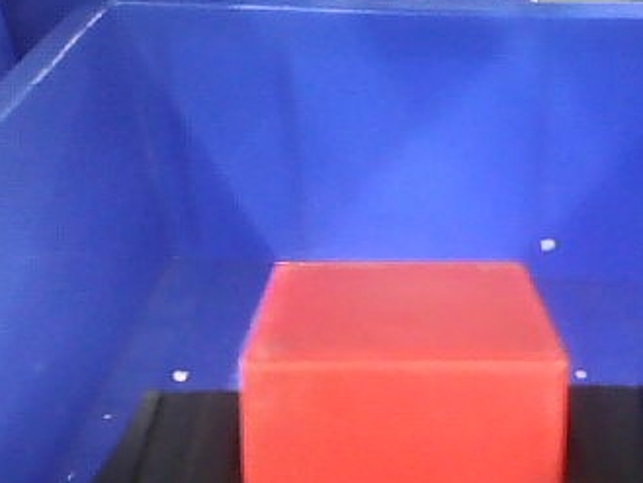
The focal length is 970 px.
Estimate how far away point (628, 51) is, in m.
0.483
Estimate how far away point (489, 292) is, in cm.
12.1
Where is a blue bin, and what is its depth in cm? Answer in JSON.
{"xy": [71, 259], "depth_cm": 46.9}
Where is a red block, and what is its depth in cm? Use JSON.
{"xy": [405, 386], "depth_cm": 10.2}
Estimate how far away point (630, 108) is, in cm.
49.8
